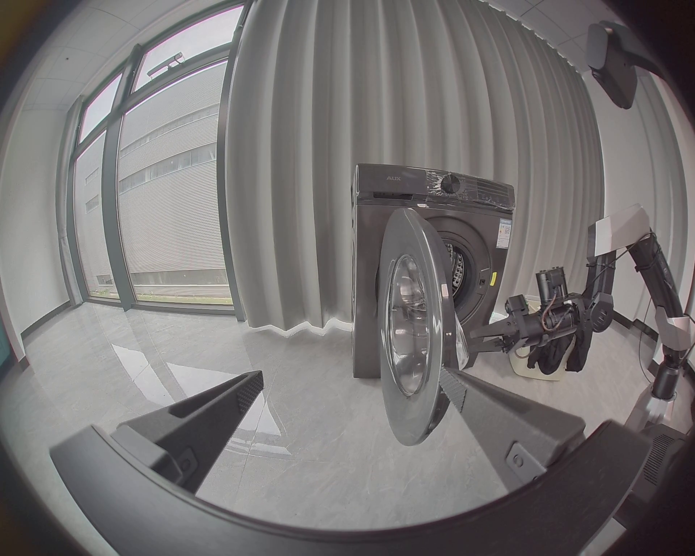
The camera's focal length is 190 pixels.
Q: Would you say the spot at pixel 434,186 sits under 1000 millimeters away from the camera?
A: Yes
Q: how far away is the spot at pixel 243,277 from the spot at pixel 319,167
Use mm.
A: 737
Q: Please verify whether the lens is less than 300 millimeters from the spot at pixel 324,125.
A: No
Q: Range to the spot at pixel 319,306? Use mm.
A: 1086
Q: how about the spot at pixel 322,355, is it farther than 400 millimeters from the camera
A: Yes
Q: Find the depth of the spot at pixel 319,167. Use mm.
A: 850
Q: Checking: how far is the spot at pixel 324,125 from the spot at pixel 310,218? Use mm.
A: 495
Q: Quick one: depth of the spot at pixel 243,277? Use mm.
A: 1012
